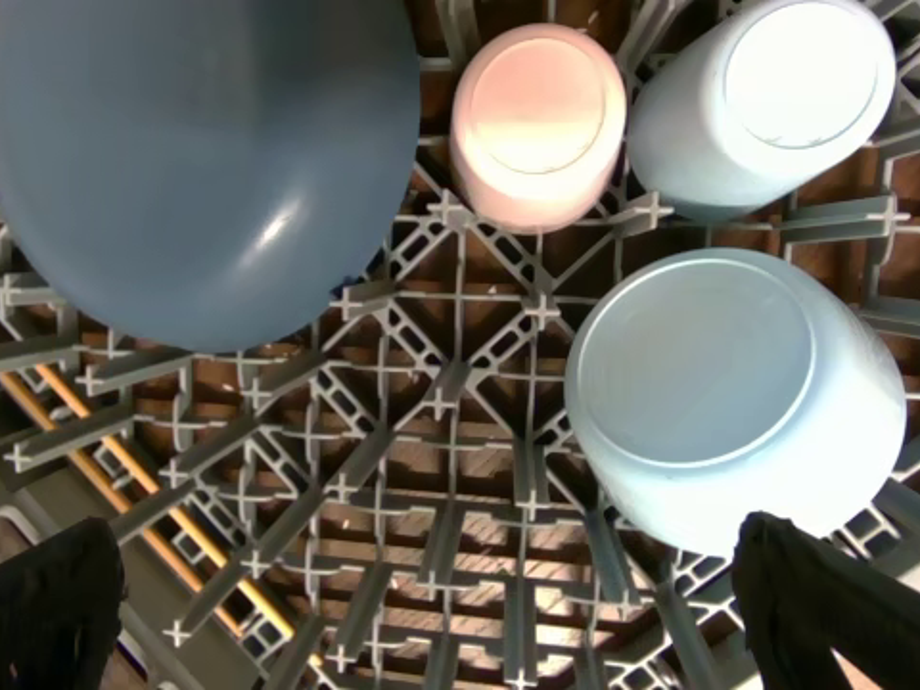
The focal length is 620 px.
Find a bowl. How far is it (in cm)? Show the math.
Pixel: (736, 391)
Opposite edges: (627, 278), (836, 528)
Size in pixels = √((836 - 627)² + (528 - 278)²) = 326 px
True size ≈ 11.1 cm
Distance from the camera = focal length × true size / size in pixels = 620 × 11.1 / 326 = 21.1 cm
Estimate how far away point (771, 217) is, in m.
0.29
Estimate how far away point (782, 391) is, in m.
0.19
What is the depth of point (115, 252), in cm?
24.0
